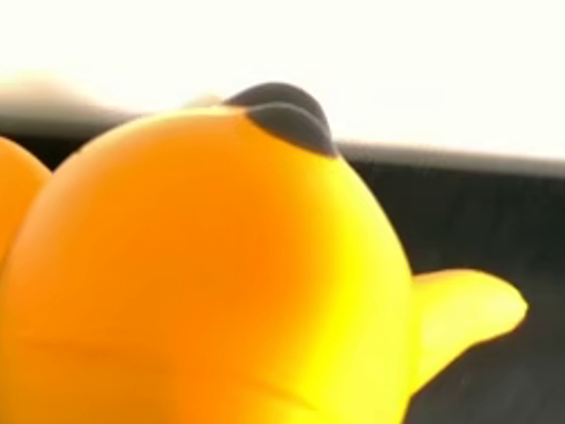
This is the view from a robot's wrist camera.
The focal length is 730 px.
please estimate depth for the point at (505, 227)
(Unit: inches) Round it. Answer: 12 inches
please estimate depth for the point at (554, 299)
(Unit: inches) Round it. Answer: 12 inches
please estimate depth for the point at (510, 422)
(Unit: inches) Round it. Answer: 11 inches
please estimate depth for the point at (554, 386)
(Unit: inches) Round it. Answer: 11 inches
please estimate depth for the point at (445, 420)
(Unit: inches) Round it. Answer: 11 inches
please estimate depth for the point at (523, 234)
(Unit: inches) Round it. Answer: 12 inches
